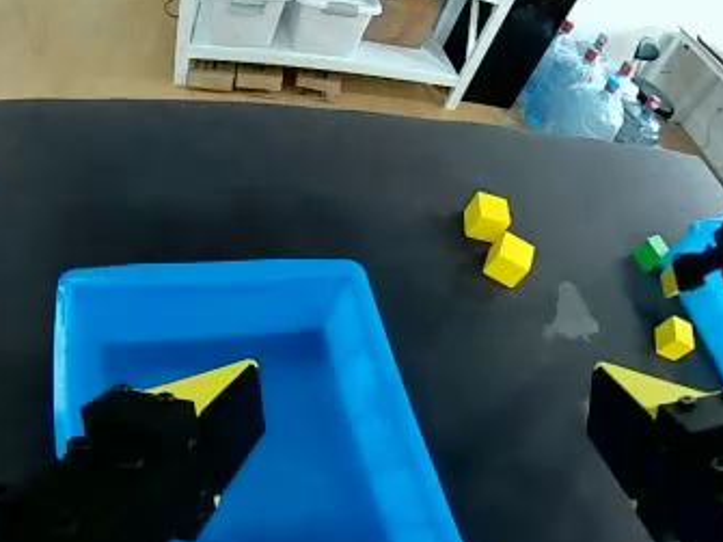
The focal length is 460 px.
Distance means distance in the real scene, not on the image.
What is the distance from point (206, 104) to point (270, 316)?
0.234 m

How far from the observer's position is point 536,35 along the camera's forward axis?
1603 mm

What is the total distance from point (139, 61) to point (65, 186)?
1.477 m

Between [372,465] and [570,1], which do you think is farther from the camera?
[570,1]

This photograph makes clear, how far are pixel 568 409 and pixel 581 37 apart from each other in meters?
2.528

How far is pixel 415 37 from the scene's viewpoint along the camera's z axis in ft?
5.433

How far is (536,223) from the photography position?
437mm

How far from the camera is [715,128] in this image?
2329 millimetres

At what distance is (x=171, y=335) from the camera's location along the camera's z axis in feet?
0.860

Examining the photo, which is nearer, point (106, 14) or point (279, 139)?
point (279, 139)

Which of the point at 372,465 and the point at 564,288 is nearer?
the point at 372,465

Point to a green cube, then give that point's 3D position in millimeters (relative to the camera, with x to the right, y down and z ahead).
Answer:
(650, 253), at (322, -10, 437)

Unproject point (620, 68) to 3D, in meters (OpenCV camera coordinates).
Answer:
(1.195, -0.924, 1.709)

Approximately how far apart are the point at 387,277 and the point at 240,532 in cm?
21.3

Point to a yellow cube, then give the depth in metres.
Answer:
(676,337), 0.361 metres

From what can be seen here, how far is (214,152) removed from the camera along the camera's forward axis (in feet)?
1.195

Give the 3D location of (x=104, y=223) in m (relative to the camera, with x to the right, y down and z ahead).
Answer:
(-0.191, -0.028, 0.298)

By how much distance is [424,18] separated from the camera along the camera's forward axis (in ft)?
5.164

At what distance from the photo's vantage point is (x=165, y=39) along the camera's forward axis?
154.6 cm
